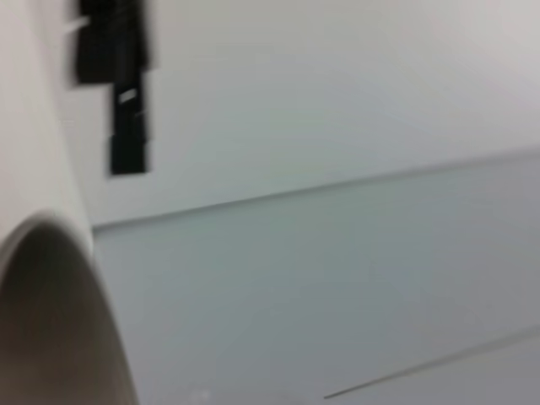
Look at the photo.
I'd like the distance from the camera to pixel <2, 59>. Answer: 41.8 centimeters
What's the 3D distance pixel <152, 234> to pixel <34, 28>? Answer: 35.9 centimeters
Camera-to-pixel <375, 152> range? Answer: 85.9 centimeters
If you measured from the camera, would pixel <502, 152> or pixel <34, 28> be closer? Answer: pixel <34, 28>
Range to pixel <152, 234>? Answer: 79.9 centimeters
does pixel <323, 151> exceed 36 centimeters in distance from the camera Answer: yes
Can you estimate how far pixel <375, 152> is from pixel <2, 59>? Answer: 58.9 centimeters
What distance separates pixel <294, 220> from the camera? Answer: 82.1 centimeters
